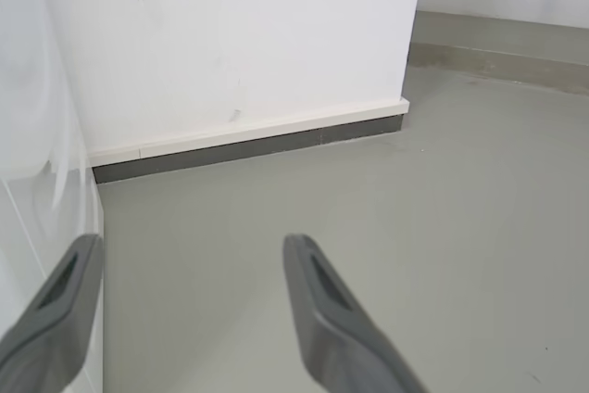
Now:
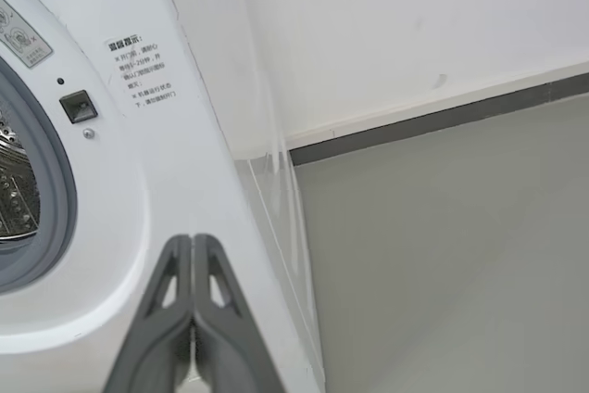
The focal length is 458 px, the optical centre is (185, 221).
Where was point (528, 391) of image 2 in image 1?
out of view
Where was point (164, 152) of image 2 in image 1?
out of view
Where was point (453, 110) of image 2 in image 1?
[246, 143]
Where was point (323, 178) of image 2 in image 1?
[126, 199]
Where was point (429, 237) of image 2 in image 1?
[216, 260]
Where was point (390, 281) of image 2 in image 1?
[178, 302]
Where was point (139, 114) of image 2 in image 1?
out of view
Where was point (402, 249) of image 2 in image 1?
[192, 271]
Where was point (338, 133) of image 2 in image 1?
[144, 155]
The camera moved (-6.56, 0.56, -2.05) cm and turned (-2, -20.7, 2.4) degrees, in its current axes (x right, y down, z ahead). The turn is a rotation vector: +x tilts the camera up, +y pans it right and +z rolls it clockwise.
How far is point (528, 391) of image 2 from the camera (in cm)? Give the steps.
In image 1: out of view, so can't triangulate
Depth: about 51.5 cm
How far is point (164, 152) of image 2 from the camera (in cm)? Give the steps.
In image 1: out of view, so can't triangulate
Depth: about 33.9 cm
